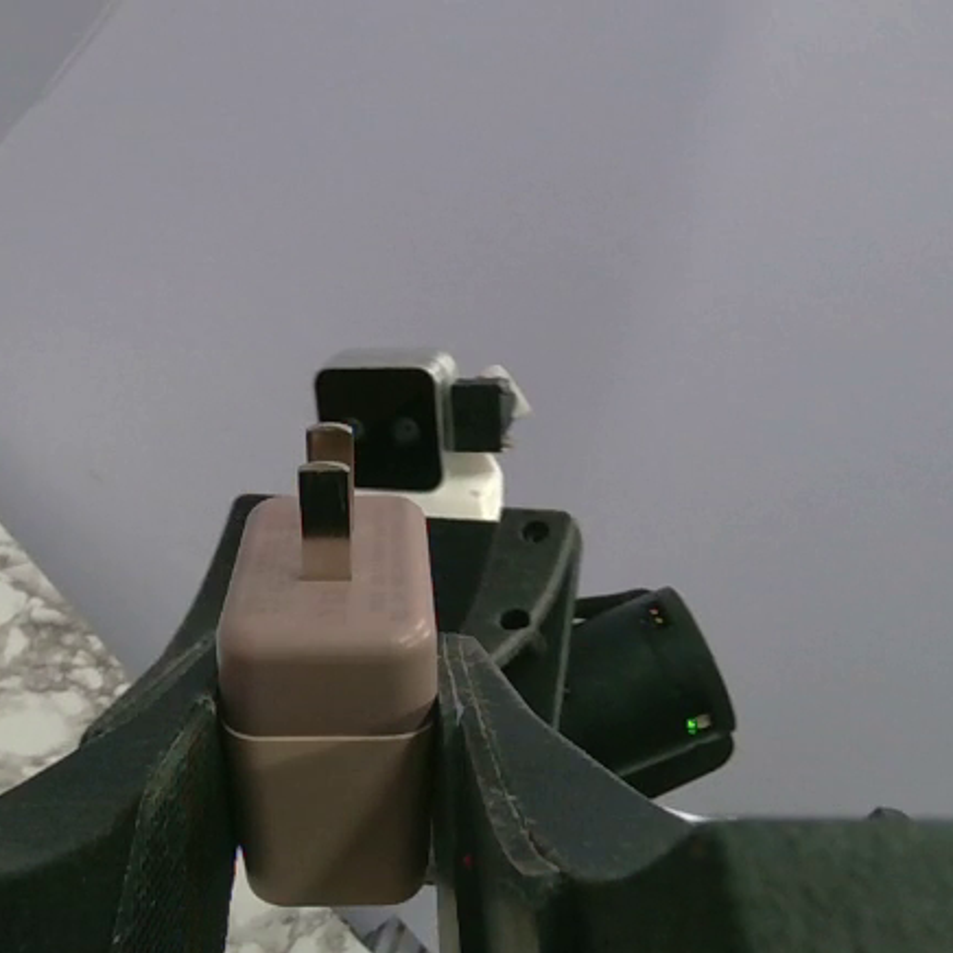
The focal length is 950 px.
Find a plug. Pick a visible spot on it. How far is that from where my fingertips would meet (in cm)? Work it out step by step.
Where the fingertips would meet: at (340, 654), depth ≈ 14.9 cm
Plug: at (328, 602), depth ≈ 11.6 cm
Ahead = object depth − fingertip depth = 11.6 − 14.9 = -3.3 cm
Right of the fingertips ≈ 0.0 cm
Down from the fingertips ≈ -1.0 cm
Total distance = √(ahead² + right² + down²) = √((-3.3)² + 0.0² + (-1.0)²) = 3.4 cm
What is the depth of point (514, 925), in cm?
7.0
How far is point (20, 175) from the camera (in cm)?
82.7
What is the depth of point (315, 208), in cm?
76.9
